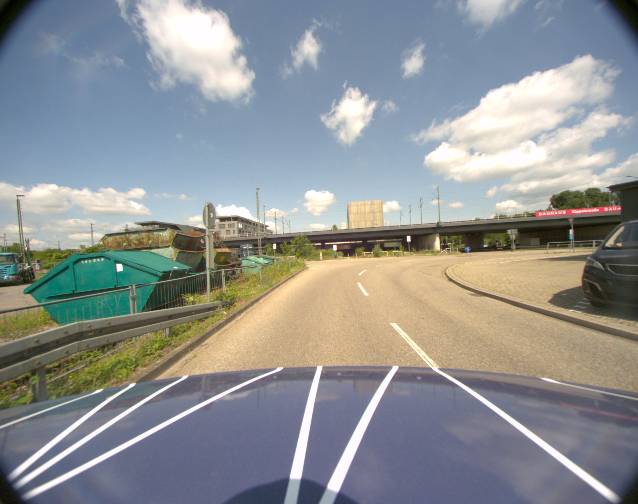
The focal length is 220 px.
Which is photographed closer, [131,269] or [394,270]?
[131,269]

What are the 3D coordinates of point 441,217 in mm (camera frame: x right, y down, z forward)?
(26922, -8281, 49866)

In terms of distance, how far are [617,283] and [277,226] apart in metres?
69.8

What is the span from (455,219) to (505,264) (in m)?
41.7

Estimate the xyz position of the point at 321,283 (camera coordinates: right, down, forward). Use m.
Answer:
(0.07, 1.44, 11.29)

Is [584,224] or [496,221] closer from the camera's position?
[496,221]

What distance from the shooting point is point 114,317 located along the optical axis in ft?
20.0

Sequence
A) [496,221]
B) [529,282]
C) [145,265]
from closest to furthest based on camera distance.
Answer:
1. [145,265]
2. [529,282]
3. [496,221]

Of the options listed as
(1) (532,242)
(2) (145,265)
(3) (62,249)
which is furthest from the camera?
(3) (62,249)

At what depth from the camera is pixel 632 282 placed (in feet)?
13.3

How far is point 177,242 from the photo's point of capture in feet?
27.9

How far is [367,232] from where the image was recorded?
56.3 meters

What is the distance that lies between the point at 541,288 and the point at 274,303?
873cm

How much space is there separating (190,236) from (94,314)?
466 cm

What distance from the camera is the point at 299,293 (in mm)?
8827

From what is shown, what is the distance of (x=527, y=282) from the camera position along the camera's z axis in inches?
328

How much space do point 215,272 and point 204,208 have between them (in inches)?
261

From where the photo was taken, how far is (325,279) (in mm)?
12596

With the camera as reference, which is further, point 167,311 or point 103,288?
point 167,311

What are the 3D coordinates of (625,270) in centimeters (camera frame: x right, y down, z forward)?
(554, 29, 407)

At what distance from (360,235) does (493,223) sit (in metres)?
29.4

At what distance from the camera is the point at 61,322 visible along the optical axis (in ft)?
19.6

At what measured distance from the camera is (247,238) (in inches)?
2428
